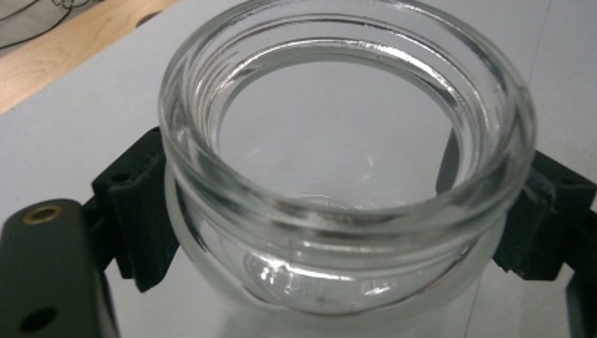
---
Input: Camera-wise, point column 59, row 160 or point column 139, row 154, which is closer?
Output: point column 139, row 154
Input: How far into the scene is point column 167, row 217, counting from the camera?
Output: around 8.5 centimeters
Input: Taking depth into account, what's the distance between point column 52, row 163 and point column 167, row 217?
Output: around 15.9 centimeters
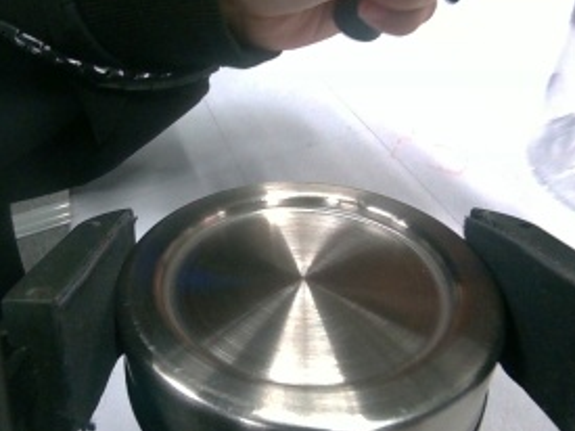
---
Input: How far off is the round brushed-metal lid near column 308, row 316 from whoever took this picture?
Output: around 7.7 centimeters
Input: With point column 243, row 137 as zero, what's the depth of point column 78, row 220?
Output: around -5.0 centimeters
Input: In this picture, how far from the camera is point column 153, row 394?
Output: around 6.8 centimeters
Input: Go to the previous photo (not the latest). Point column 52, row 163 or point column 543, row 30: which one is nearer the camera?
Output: point column 52, row 163
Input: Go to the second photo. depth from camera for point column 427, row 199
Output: around 25.7 centimeters
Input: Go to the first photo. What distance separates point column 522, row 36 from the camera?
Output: around 26.2 centimeters
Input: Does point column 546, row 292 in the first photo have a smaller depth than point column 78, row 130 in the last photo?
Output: yes
